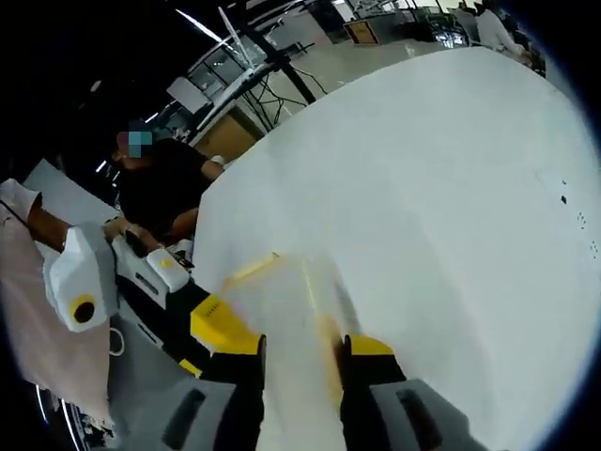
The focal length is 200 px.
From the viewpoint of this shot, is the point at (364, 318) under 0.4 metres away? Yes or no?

yes

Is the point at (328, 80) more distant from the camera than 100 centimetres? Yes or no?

yes

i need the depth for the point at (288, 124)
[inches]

approx. 16.4 inches

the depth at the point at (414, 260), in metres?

approx. 0.159 metres

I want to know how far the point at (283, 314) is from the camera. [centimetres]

approx. 19.4 centimetres

